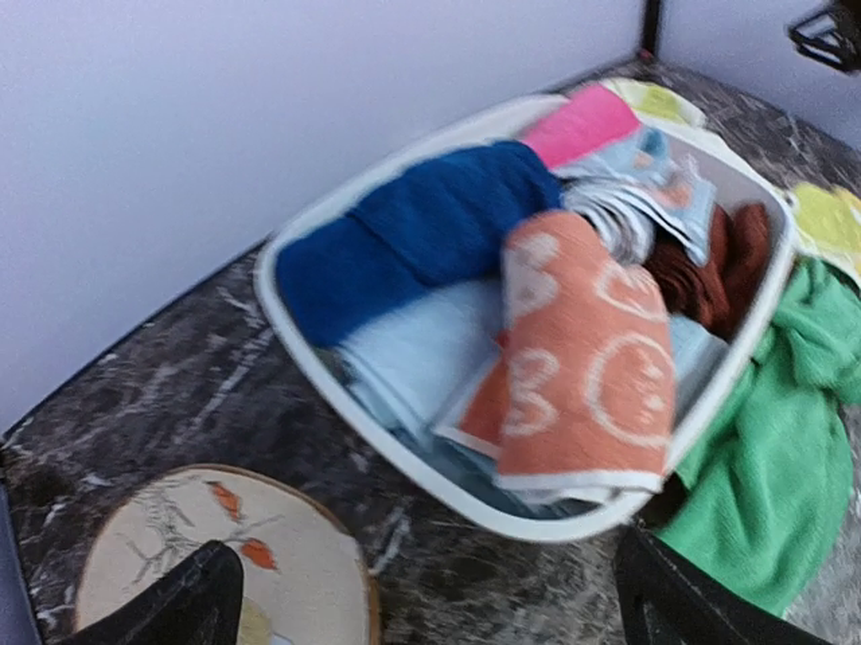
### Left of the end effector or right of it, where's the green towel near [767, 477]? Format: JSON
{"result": "right"}

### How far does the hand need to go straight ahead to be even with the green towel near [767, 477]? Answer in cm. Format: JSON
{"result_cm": 8.8}

